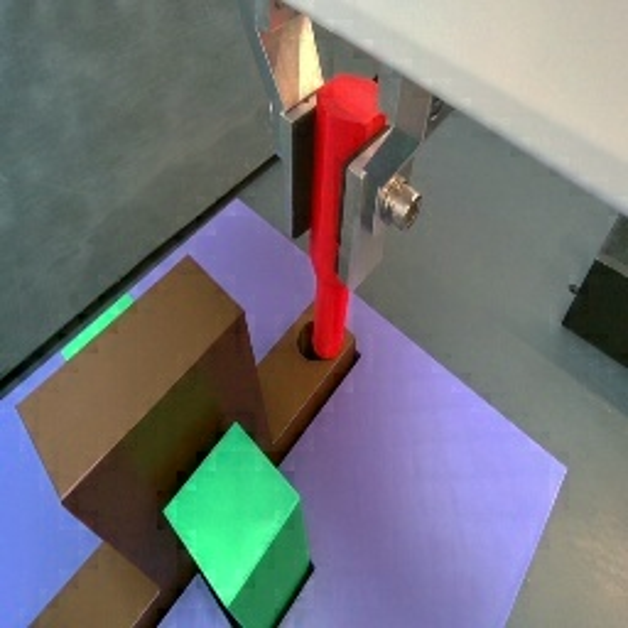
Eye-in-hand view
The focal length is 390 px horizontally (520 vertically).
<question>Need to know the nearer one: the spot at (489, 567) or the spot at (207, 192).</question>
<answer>spot at (489, 567)</answer>
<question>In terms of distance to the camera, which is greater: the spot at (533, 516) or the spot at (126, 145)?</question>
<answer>spot at (126, 145)</answer>
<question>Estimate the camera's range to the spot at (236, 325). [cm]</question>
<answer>11.9</answer>
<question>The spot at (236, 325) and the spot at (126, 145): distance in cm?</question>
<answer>26.1</answer>
